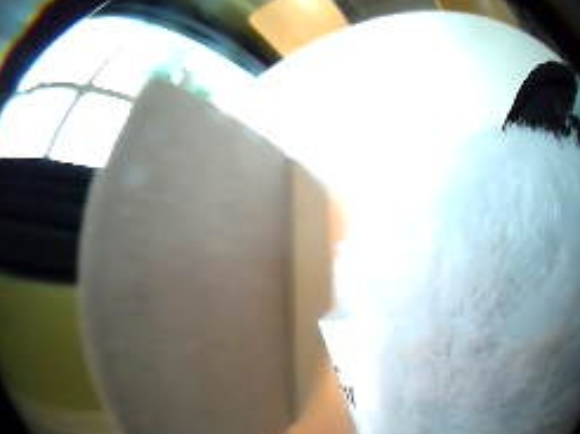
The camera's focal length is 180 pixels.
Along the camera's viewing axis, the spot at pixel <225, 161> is 4 in out.
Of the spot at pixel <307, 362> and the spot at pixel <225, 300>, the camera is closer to the spot at pixel <225, 300>.
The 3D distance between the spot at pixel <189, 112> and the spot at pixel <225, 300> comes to 5 in.
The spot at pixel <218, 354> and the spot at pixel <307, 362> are 4 in apart.
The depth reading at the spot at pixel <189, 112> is 4 in.
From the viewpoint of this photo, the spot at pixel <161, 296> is 3 in away.
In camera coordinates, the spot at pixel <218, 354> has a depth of 3 in.
